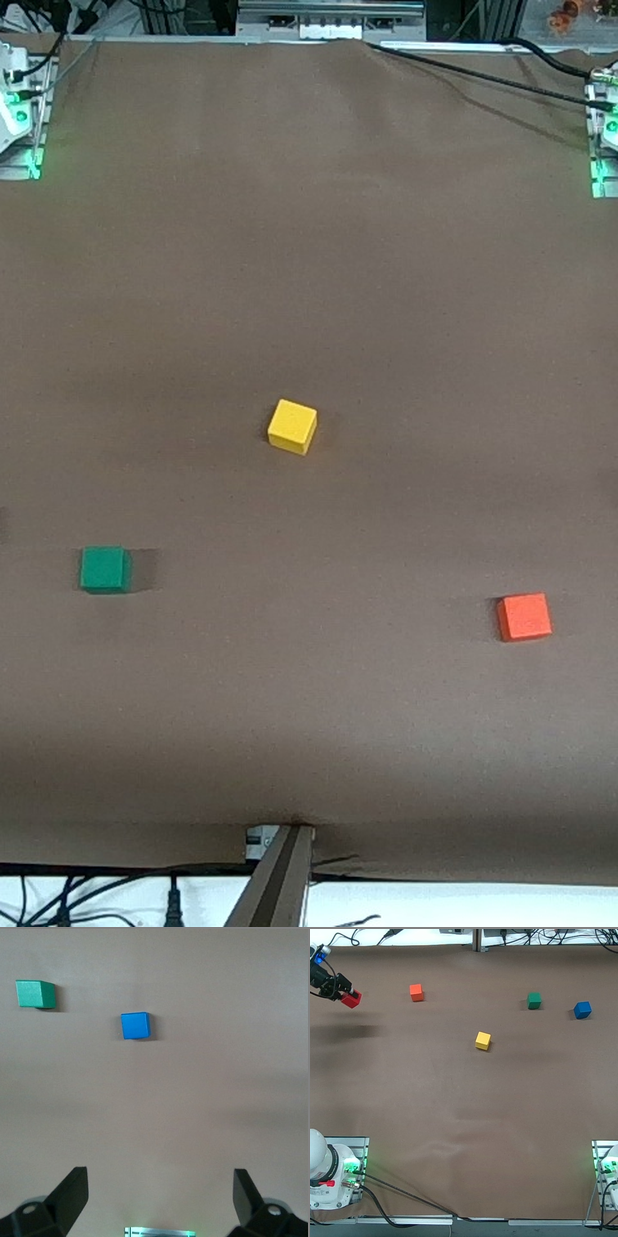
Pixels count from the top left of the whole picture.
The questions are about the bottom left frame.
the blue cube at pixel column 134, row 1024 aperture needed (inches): 2.2
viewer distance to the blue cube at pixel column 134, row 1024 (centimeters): 48.1
